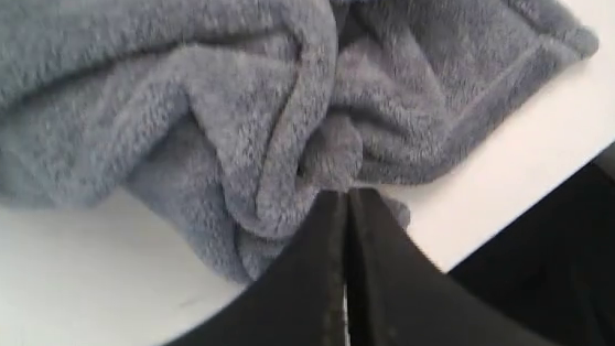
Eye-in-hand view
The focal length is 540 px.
hand lateral shift for the towel @ (247, 54) (cm; use signs: + is right): -3.9
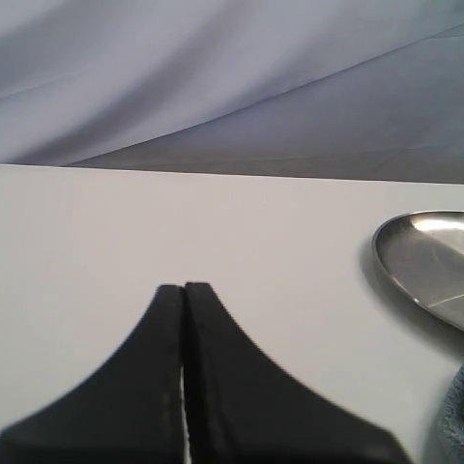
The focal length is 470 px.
hand lateral shift for the plate @ (439, 266) (cm; positive means right): 25.7
